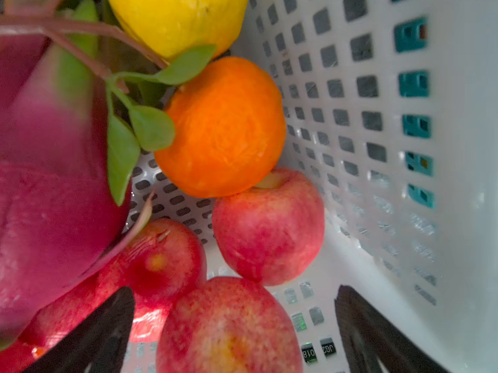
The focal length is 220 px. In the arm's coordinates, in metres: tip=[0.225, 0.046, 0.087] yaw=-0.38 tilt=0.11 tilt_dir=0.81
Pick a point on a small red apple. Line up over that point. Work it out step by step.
Small red apple: at (268, 221)
Spot straight below the gripper: (232, 294)
Gap right in the picture ≈ 0.018 m
Gap up in the picture ≈ 0.022 m
Picture right, in the arm's axes = (cos(yaw), sin(yaw)) = (cos(-0.38), sin(-0.38)) = (0.929, -0.371)
Picture up, in the arm's axes = (-sin(yaw), cos(yaw)) = (0.371, 0.929)
Move = gap right * picture right + gap up * picture up = 0.018 * (0.929, -0.371) + 0.022 * (0.371, 0.929) = (0.025, 0.014) m
Goal = tip + move = (0.225, 0.046) + (0.025, 0.014) = (0.250, 0.060) m
Distance to move = sqrt(0.025^2 + 0.014^2) = 0.029 m
Lined up before moving (within 0.02 m)? 0.029 >= 0.02, so no
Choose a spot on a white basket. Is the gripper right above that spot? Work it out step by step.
White basket: at (440, 265)
Spot straight below the gripper: (232, 294)
Gap right in the picture ≈ 0.063 m
Gap up in the picture ≈ 0.031 m
Picture right, in the arm's axes = (cos(yaw), sin(yaw)) = (cos(-0.38), sin(-0.38)) = (0.929, -0.371)
Picture up, in the arm's axes = (-sin(yaw), cos(yaw)) = (0.371, 0.929)
Move = gap right * picture right + gap up * picture up = 0.063 * (0.929, -0.371) + 0.031 * (0.371, 0.929) = (0.070, 0.005) m
Goal = tip + move = (0.225, 0.046) + (0.070, 0.005) = (0.295, 0.051) m
Distance to move = sqrt(0.070^2 + 0.005^2) = 0.070 m
Lined up (within 0.02 m)? 0.070 >= 0.02, so no
